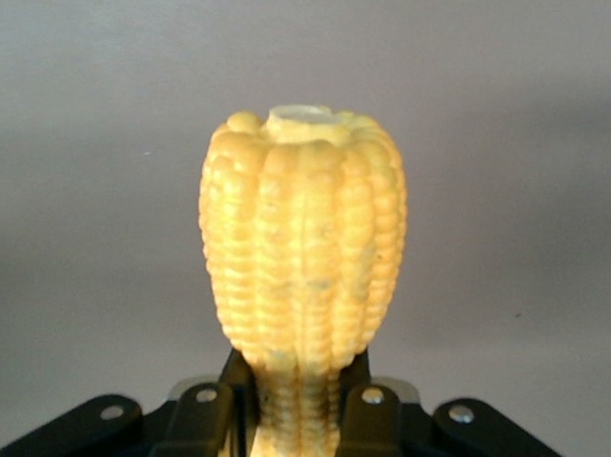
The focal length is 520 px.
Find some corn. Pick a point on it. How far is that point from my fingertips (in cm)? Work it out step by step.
Where the fingertips would meet: pixel (305, 358), depth ≈ 16.4 cm
Corn: pixel (302, 196), depth ≈ 11.2 cm
Forward = object depth - fingertip depth = 11.2 - 16.4 = -5.2 cm
Right of the fingertips ≈ 0.3 cm
Down from the fingertips ≈ -5.4 cm
Straight-line distance = √(forward² + right² + down²) = √((-5.2)² + 0.3² + (-5.4)²) = 7.5 cm
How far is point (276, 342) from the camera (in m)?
0.125
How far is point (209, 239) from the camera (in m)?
0.122
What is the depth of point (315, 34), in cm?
32.5
